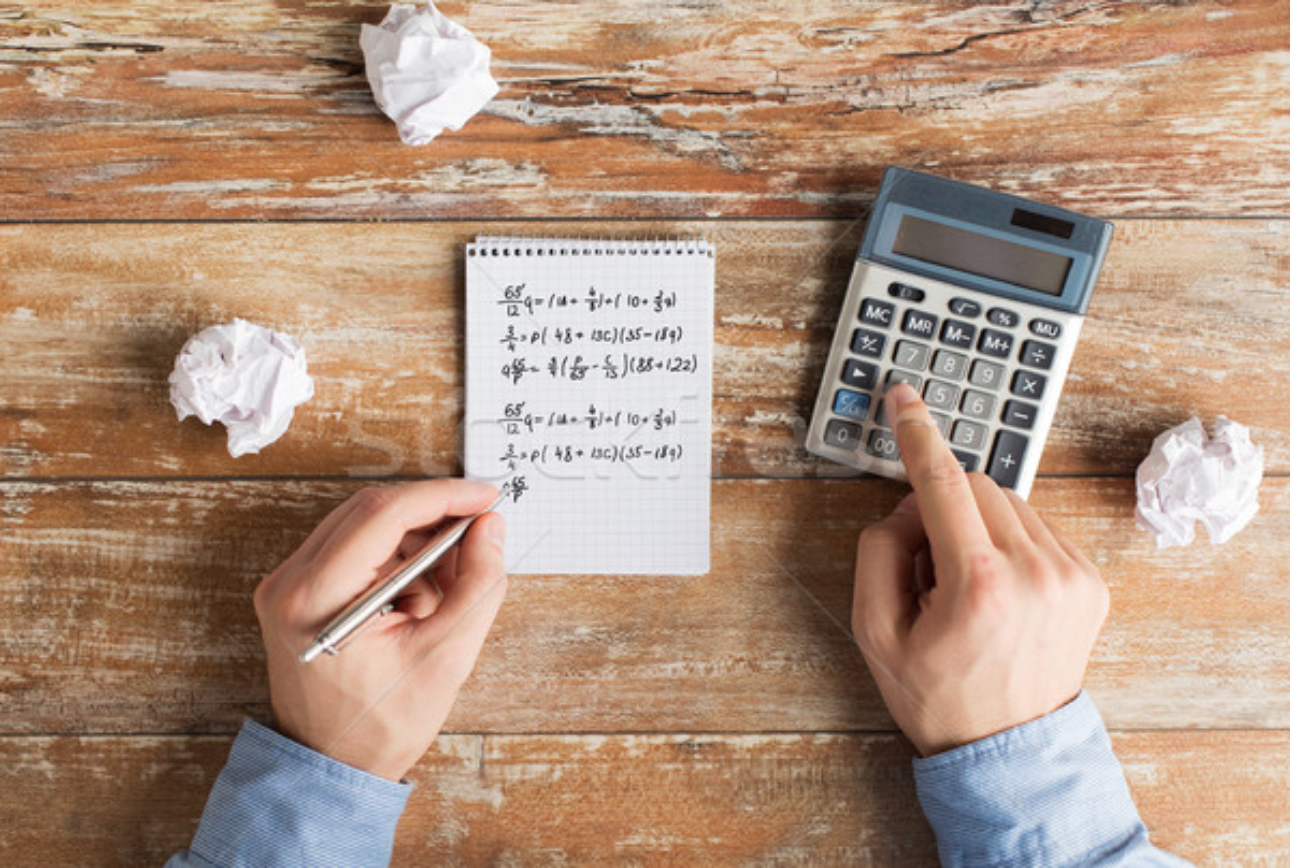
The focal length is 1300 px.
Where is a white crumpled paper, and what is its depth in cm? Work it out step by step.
Pixel: (241, 383)
Endpoints: (175, 370), (312, 396)
Size in pixels = √((312 - 175)² + (396 - 370)²) = 139 px
Real size ≈ 7.3 cm
Depth = focal length · real size / size in pixels = 1300 · 7.3 / 139 = 68.3 cm
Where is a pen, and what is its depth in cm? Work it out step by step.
Pixel: (390, 589)
Endpoints: (302, 662), (504, 493)
Size in pixels = √((504 - 302)² + (662 - 493)²) = 263 px
Real size ≈ 12.7 cm
Depth = focal length · real size / size in pixels = 1300 · 12.7 / 263 = 62.8 cm
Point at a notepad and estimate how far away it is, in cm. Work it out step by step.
Pixel: (594, 400)
Endpoints: (572, 241), (615, 572)
Size in pixels = √((615 - 572)² + (572 - 241)²) = 334 px
Real size ≈ 18.1 cm
Depth = focal length · real size / size in pixels = 1300 · 18.1 / 334 = 70.4 cm
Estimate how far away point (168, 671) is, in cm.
70.9
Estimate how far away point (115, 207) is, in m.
0.70
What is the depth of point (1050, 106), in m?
0.70
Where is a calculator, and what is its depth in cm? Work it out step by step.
Pixel: (957, 323)
Endpoints: (876, 469), (1030, 203)
Size in pixels = √((1030 - 876)² + (469 - 203)²) = 307 px
Real size ≈ 16.2 cm
Depth = focal length · real size / size in pixels = 1300 · 16.2 / 307 = 68.6 cm
